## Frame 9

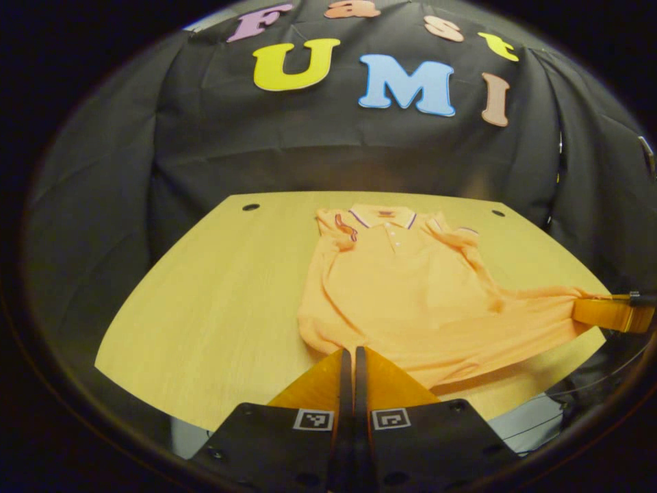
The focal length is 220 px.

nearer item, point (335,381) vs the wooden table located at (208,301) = Point (335,381).
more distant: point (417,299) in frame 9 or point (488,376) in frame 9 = Point (417,299) in frame 9.
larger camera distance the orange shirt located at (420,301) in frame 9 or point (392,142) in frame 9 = Point (392,142) in frame 9.
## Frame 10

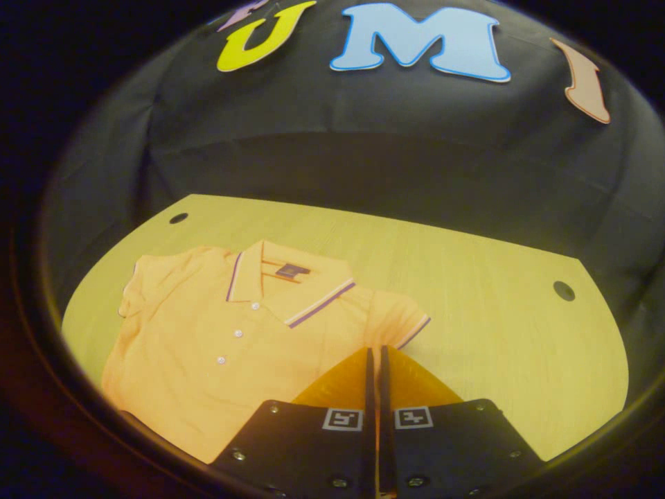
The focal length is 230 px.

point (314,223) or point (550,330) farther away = Point (314,223).
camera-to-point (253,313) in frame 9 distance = 30.0 cm.
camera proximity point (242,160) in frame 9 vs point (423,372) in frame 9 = Point (423,372) in frame 9.
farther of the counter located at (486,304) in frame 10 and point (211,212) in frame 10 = Point (211,212) in frame 10.
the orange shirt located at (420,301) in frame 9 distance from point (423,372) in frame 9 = 16.2 cm.
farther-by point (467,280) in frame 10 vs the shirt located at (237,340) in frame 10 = 5.9 cm.
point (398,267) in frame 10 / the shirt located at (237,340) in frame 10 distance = 23.8 cm.
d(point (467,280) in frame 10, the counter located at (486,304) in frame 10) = 5.3 cm.
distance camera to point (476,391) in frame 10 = 14.1 cm.
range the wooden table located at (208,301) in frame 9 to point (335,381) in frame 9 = 30.5 cm.
